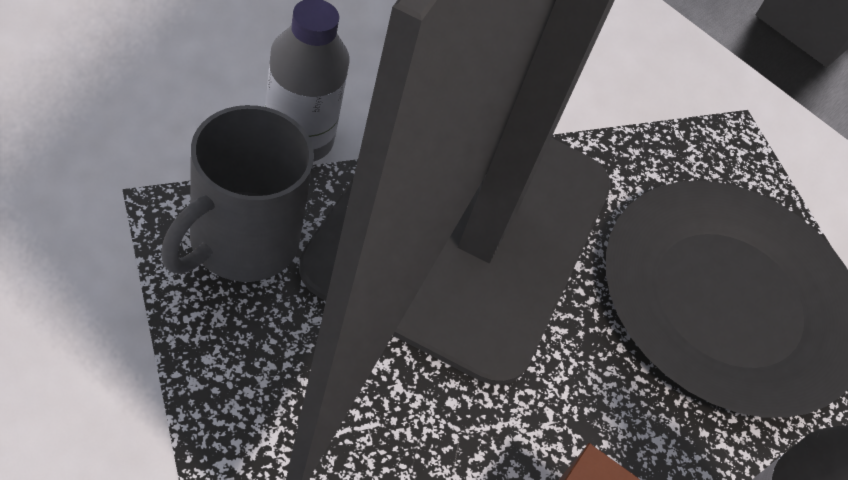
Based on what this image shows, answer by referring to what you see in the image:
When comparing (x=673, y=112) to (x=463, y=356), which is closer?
(x=463, y=356)

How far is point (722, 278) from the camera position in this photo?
2.445 ft

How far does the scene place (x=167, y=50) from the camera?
0.772 m

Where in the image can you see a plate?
(732, 297)

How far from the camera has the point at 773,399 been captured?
683 mm

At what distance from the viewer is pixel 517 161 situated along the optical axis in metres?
0.618

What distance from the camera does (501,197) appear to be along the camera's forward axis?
0.649 metres

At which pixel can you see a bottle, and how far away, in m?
(310,72), 0.664 m

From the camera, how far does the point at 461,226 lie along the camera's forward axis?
28.25 inches

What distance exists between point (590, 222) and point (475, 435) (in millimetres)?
194

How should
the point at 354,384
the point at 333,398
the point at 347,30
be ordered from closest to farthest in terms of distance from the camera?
the point at 333,398
the point at 354,384
the point at 347,30

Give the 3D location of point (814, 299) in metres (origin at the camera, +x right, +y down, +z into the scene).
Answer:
(0.289, 0.044, 0.746)

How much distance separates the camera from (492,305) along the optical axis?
685mm

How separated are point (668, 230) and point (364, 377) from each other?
1.042 feet

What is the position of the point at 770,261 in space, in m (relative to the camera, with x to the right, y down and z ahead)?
(0.262, 0.016, 0.764)

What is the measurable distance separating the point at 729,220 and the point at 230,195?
1.284ft

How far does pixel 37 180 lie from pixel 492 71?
15.37 inches

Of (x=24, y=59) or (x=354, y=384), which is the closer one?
(x=354, y=384)

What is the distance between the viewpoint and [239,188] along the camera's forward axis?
701 millimetres
